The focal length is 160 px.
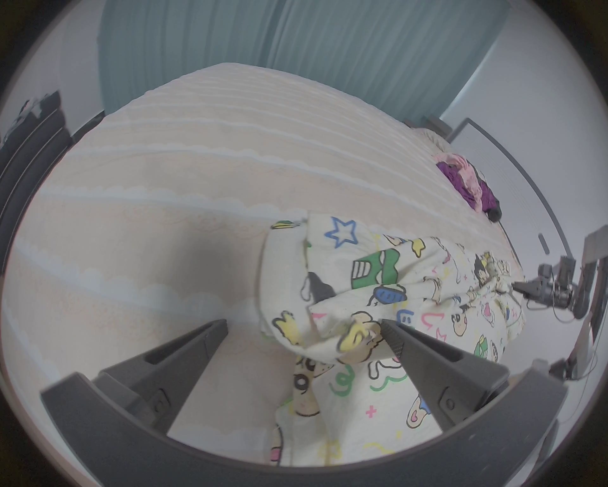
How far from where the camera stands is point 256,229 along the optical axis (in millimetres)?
120

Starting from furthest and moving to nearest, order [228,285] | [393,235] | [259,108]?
[259,108]
[393,235]
[228,285]

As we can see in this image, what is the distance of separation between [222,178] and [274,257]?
0.300 feet

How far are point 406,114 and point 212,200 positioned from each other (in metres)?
2.093

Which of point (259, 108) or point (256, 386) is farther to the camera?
point (259, 108)

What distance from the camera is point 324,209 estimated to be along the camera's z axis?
154mm

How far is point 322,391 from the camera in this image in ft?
0.219

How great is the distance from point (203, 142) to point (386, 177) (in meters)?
0.273

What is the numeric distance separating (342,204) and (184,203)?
14.6 centimetres

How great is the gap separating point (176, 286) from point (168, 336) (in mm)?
29

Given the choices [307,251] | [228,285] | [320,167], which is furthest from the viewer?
[320,167]

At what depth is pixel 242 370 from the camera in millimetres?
71

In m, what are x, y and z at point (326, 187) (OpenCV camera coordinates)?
(0.026, -0.061, 0.173)

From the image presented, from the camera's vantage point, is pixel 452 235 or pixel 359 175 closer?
pixel 359 175

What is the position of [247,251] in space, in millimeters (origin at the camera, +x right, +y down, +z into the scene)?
(-37, 5, 109)

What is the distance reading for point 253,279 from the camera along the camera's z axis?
10.0 centimetres

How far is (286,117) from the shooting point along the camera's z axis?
0.828ft

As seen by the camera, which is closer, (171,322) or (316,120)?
(171,322)

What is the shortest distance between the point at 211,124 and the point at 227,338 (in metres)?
0.255

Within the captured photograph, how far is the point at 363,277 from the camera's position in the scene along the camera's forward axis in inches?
4.50

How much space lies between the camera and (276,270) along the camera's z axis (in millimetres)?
102

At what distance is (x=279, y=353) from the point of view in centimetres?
8.1

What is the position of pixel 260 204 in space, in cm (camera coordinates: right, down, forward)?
(-3.5, -3.2, 13.3)
